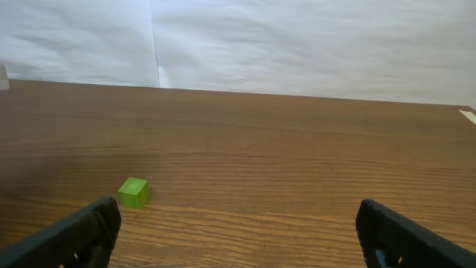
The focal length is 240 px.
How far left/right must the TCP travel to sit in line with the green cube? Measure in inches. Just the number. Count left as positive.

5.4

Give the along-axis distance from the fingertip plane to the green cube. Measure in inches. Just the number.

5.3

